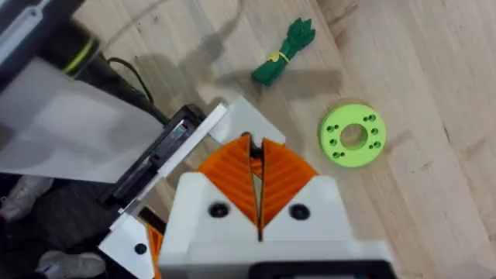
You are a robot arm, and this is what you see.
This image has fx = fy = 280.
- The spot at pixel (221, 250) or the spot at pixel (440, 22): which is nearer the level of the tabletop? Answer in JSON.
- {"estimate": "spot at pixel (440, 22)"}
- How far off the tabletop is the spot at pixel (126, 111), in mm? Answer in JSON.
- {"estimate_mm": 220}
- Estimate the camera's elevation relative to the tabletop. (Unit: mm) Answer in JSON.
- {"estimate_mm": 399}
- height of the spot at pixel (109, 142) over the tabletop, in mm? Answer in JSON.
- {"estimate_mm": 227}
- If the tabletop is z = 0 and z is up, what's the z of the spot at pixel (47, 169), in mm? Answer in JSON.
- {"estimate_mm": 252}
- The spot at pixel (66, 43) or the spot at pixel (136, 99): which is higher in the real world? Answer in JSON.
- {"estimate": "spot at pixel (66, 43)"}
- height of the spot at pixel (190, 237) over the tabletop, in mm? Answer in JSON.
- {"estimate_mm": 309}
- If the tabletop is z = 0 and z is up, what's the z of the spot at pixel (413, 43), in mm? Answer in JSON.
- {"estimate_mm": 0}
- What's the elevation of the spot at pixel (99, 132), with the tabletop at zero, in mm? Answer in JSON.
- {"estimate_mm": 236}
